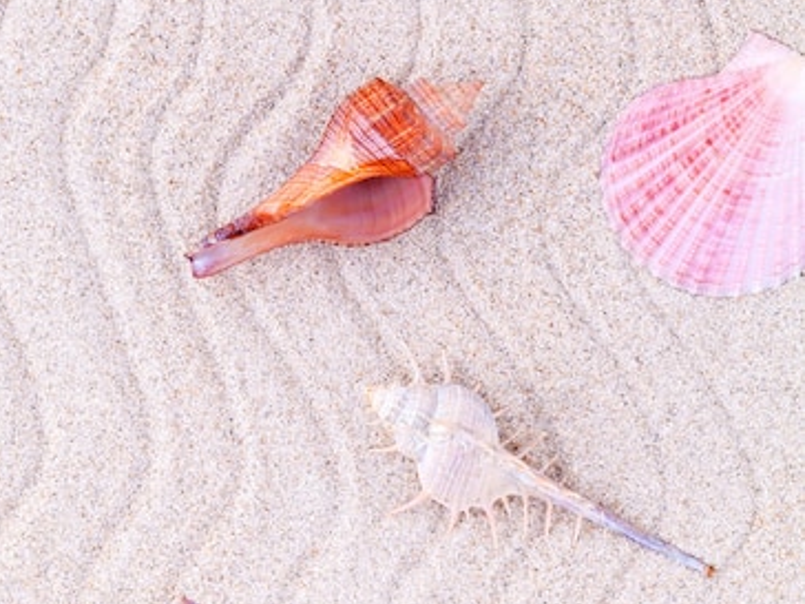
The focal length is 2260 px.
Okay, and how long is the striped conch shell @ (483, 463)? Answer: 90 mm.
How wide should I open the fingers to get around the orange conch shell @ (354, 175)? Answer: 30 mm.
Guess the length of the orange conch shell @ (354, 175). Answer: 79 mm.
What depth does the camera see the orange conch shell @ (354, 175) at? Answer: 515 mm.
